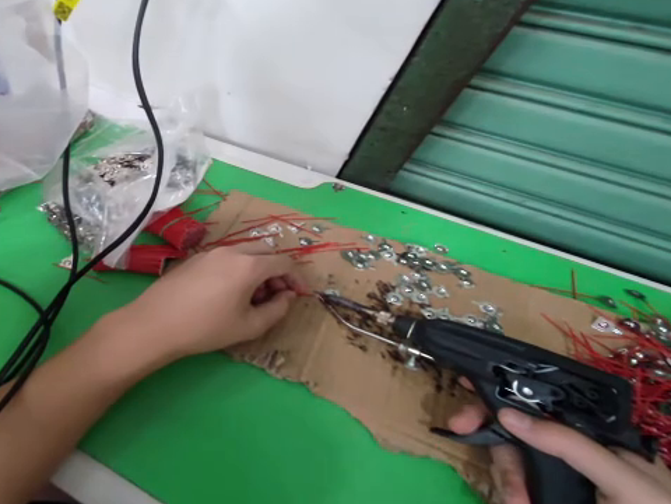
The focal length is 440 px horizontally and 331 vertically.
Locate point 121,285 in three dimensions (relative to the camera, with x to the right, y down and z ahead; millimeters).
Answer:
(-185, 44, 375)

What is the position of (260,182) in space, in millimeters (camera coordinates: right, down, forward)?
(-78, -95, 465)

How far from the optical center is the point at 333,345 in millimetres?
393

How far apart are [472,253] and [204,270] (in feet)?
0.929

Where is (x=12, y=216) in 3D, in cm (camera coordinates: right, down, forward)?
(-30.8, -3.5, 36.5)

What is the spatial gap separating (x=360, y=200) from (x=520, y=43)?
231mm

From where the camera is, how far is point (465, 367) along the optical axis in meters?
0.351

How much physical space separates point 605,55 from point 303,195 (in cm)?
28.0

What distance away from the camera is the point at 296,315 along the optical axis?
0.399m

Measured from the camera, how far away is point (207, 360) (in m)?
0.356

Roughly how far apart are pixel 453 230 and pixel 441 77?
0.206m

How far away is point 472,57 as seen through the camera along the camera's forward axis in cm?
34.8

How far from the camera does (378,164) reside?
0.499 m

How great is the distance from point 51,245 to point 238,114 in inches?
10.84

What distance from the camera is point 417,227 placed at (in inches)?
19.13

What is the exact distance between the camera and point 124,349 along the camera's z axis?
281 millimetres

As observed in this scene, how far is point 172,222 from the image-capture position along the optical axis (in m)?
0.376
